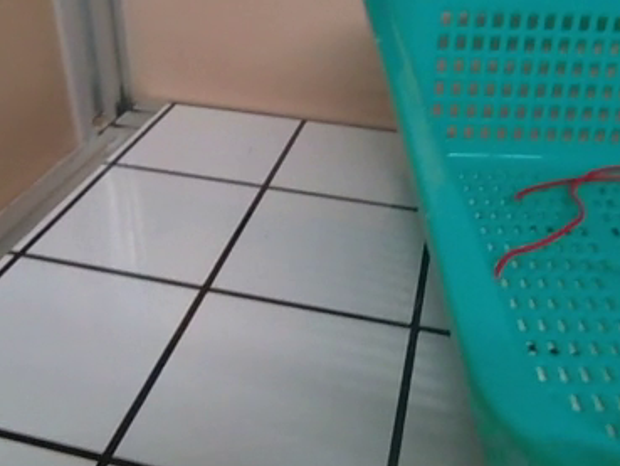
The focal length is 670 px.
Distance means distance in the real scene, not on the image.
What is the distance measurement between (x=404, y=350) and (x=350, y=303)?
0.123ft

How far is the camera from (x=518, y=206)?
383 mm

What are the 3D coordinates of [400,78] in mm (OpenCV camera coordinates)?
(35, -60, 260)

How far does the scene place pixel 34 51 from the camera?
0.458 m

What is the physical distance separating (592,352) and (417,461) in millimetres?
101

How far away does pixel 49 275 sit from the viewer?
320mm

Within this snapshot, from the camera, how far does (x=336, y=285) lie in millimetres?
321

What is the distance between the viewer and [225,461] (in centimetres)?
23.5

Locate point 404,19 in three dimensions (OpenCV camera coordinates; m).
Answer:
(0.055, -0.124, 0.388)

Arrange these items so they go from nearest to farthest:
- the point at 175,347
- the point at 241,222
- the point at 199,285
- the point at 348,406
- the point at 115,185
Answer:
1. the point at 348,406
2. the point at 175,347
3. the point at 199,285
4. the point at 241,222
5. the point at 115,185

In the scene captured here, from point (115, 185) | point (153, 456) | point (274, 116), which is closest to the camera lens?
point (153, 456)

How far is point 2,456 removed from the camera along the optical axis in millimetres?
233

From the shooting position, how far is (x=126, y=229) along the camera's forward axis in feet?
1.169

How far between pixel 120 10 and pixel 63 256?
0.252 metres

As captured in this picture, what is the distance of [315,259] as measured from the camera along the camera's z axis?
0.338 meters

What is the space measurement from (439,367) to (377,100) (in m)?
0.273

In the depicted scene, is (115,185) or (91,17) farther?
(91,17)

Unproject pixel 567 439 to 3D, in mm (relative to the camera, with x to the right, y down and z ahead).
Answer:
(45, 36, 117)

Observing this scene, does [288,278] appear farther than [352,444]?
Yes

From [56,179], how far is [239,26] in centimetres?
18.0

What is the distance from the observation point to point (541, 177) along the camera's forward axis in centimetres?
41.1

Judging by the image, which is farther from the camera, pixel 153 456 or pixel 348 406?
pixel 348 406

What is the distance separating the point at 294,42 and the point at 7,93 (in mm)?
203
